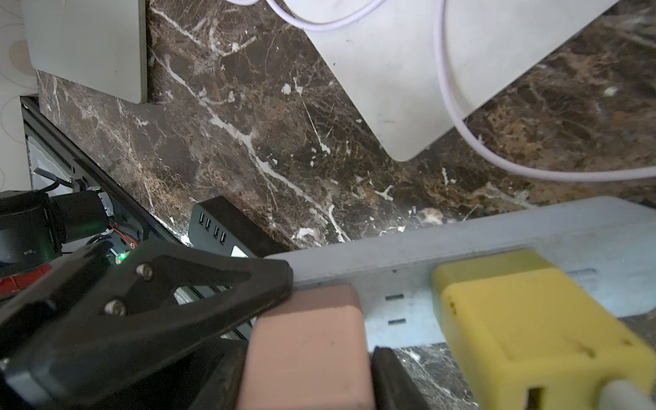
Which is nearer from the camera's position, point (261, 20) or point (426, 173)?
point (426, 173)

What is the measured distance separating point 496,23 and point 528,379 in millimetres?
152

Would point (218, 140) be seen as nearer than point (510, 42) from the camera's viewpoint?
No

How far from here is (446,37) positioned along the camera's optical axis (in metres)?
0.158

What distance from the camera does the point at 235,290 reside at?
0.349 feet

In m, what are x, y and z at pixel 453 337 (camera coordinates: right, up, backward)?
(0.043, -0.043, -0.098)

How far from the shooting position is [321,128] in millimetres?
219

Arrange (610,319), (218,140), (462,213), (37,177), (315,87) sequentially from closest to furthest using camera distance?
1. (610,319)
2. (462,213)
3. (315,87)
4. (218,140)
5. (37,177)

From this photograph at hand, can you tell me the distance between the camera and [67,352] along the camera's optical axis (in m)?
0.078

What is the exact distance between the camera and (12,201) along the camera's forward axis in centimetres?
29.1

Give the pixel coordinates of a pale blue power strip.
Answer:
[472, 239]

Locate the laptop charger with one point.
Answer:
(306,354)

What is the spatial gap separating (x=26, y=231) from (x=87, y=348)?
0.356m

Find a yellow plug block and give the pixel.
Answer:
[531, 346]

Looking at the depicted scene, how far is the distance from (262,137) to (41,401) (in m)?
0.204

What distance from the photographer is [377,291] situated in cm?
11.8

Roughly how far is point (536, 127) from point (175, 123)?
32.1 centimetres

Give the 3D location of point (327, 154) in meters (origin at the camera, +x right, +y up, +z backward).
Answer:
(-0.001, 0.038, -0.221)

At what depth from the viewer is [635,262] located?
11.6cm

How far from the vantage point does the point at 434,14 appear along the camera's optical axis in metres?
0.157
